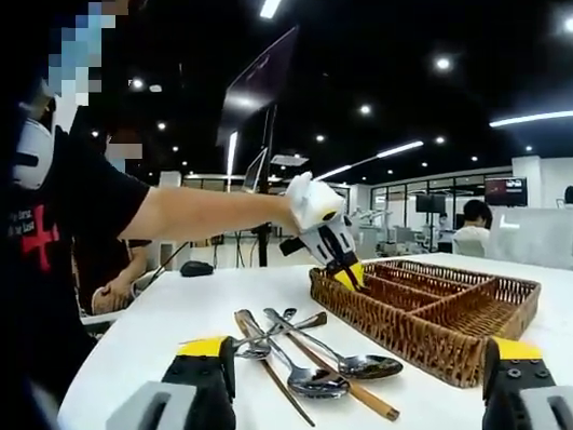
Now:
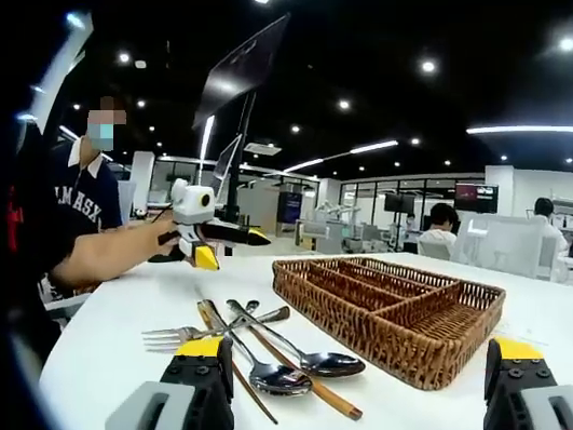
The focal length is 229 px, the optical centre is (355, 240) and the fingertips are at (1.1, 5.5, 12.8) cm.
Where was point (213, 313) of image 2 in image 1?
[250, 322]
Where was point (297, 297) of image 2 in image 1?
[335, 302]
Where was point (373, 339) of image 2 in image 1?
[411, 339]
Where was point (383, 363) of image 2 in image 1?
[421, 362]
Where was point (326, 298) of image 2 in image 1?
[363, 302]
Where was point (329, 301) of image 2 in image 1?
[367, 304]
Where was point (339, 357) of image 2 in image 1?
[377, 358]
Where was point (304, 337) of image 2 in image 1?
[342, 340]
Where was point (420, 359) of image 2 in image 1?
[456, 356]
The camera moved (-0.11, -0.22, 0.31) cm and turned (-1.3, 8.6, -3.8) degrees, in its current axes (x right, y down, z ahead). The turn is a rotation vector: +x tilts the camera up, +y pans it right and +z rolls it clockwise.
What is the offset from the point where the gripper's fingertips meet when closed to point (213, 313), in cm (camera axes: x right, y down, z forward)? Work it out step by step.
Match in image 1: (250, 322)
Lens distortion: too large to triangulate
Depth ≈ 23.4 cm
Right of the camera ≈ -17.8 cm
Down from the camera ≈ 9.1 cm
Offset = (right, down, depth) - fingertips = (-17.8, 9.1, 23.4) - (1.1, 5.5, 12.8) = (-18.9, 3.6, 10.6) cm
Would closing now pinch that exact spot? no
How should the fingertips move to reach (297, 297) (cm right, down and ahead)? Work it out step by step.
Match in image 1: (335, 302)
Lens distortion: small
With the camera's turn undone = (335, 302) rotated by (1.3, -8.6, 3.8) degrees = (296, 295)
Parallax in y = 295 - 297 = -2 px, too small to triangulate
Depth ≈ 32.9 cm
Right of the camera ≈ -8.8 cm
Down from the camera ≈ 8.6 cm
Offset = (right, down, depth) - fingertips = (-8.8, 8.6, 32.9) - (1.1, 5.5, 12.8) = (-9.9, 3.1, 20.1) cm
Would closing now pinch that exact spot? no
